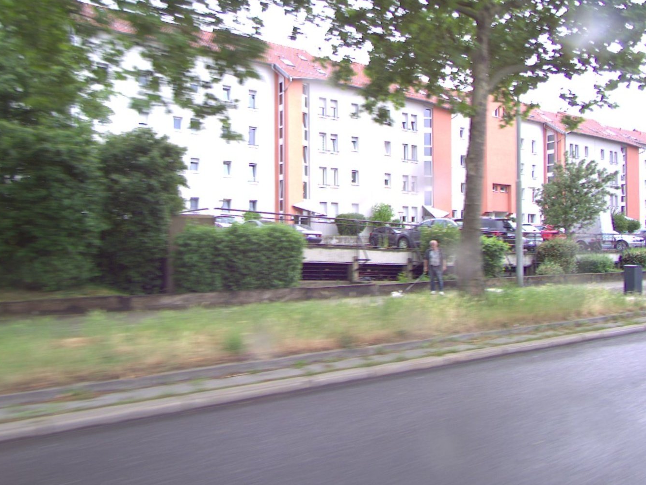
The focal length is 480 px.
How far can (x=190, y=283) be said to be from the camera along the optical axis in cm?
1141

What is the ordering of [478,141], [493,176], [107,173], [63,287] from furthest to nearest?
1. [493,176]
2. [107,173]
3. [63,287]
4. [478,141]

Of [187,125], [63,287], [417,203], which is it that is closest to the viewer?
[187,125]

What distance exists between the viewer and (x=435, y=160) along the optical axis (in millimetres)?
45308

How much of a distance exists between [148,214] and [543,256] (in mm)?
16958

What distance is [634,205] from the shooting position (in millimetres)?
67072

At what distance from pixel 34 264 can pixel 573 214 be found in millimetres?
21539

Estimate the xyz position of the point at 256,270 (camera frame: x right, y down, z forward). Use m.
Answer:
(-1.77, 0.71, 12.54)

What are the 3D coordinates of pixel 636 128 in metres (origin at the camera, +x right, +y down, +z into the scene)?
(46.80, -16.47, 77.63)

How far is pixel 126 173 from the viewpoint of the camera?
11522 millimetres

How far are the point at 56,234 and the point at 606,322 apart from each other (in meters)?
10.6

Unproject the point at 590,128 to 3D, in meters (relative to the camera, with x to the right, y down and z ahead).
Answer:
(33.33, -13.80, 63.99)

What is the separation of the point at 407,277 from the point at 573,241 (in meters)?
9.78

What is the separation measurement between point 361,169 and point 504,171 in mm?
19705

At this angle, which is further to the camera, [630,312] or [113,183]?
[113,183]

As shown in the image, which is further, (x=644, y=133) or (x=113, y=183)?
(x=644, y=133)

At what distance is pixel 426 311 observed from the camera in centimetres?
713

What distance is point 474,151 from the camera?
9.18m

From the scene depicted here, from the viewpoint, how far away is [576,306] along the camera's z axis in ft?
29.9

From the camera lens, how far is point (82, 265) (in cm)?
1040

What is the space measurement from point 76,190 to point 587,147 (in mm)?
65099

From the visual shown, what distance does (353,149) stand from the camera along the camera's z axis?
4013 cm

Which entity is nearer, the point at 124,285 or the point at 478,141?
the point at 478,141
